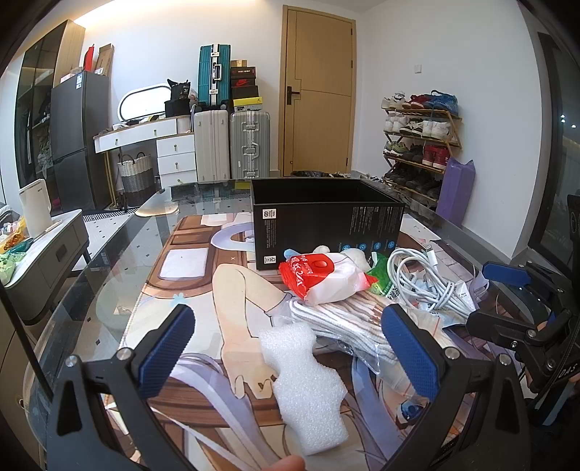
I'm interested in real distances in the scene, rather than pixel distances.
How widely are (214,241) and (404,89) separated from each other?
2.224 metres

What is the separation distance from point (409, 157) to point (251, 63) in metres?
1.822

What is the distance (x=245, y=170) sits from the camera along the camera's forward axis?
186.9cm

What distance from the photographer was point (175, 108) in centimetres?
147.3

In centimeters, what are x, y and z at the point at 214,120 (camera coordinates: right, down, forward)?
(-62.2, -99.6, 158.5)

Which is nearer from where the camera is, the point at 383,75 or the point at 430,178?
the point at 430,178

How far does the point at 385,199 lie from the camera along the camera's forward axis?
27.0 centimetres

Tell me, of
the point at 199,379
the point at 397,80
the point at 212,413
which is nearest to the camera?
the point at 212,413

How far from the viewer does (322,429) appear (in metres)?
0.083

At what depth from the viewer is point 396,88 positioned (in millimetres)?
1608

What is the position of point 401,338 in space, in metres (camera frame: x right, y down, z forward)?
(0.052, 0.045, 0.086)

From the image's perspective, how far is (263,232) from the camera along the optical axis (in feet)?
0.722

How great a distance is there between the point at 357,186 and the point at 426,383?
1.047 feet

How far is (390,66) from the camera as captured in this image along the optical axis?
1562 millimetres

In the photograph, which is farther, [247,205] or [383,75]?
[383,75]

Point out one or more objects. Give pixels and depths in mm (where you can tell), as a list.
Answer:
- red-and-white wipes pack (323, 275): 155 mm
- shoe rack (420, 141)
- open black box (326, 221): 228 mm
- kettle (34, 206)
- coiled white cable (424, 282)

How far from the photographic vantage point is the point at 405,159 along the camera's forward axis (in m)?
1.533

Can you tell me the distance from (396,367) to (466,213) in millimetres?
1716
